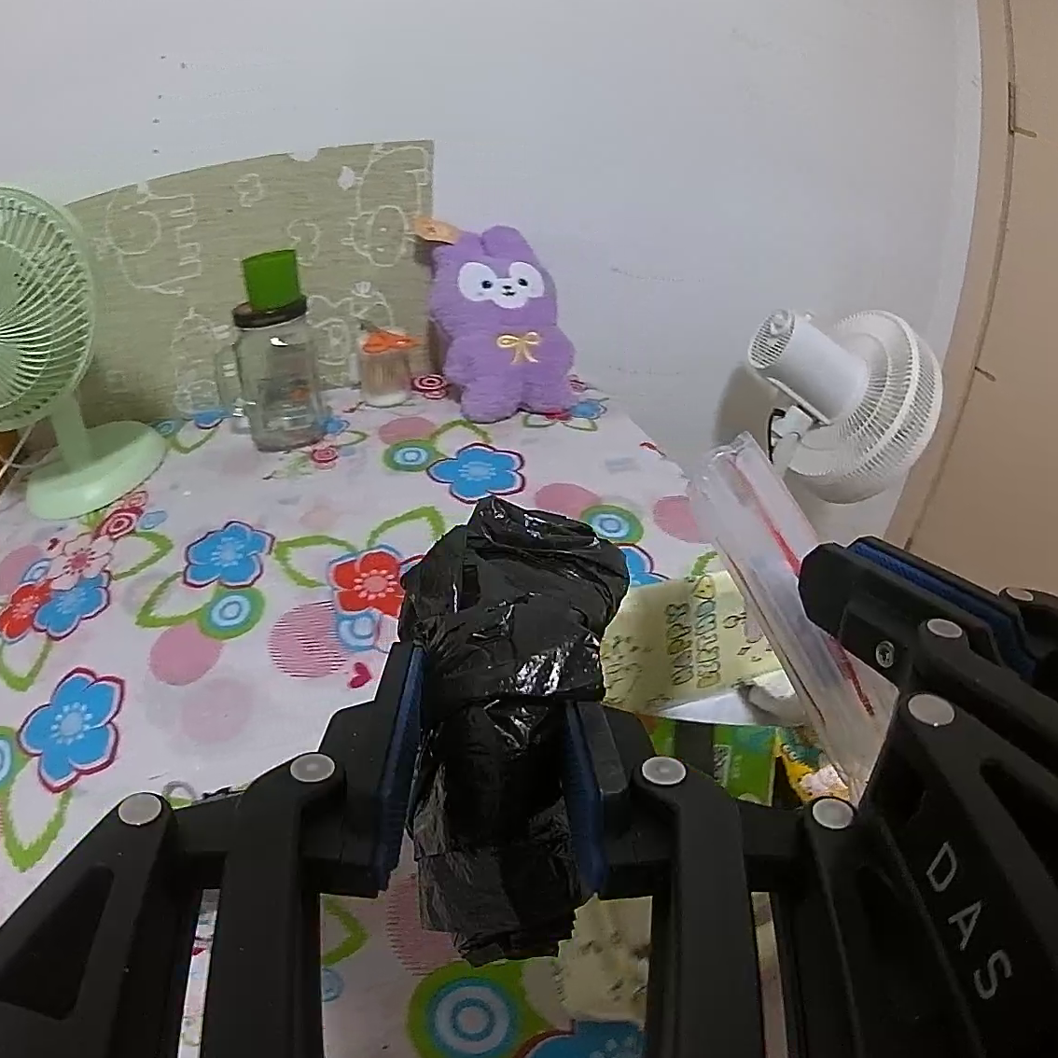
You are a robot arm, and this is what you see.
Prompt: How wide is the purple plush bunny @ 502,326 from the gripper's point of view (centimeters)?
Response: Close to 13.8cm.

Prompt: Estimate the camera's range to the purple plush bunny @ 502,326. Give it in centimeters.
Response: The purple plush bunny @ 502,326 sits about 54.6cm away.

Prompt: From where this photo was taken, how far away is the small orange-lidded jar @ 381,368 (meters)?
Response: About 0.579m.

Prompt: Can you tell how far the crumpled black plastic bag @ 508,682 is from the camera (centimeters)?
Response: Around 9.6cm.

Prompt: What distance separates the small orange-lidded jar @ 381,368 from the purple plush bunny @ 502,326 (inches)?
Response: Somewhere around 5.3in.

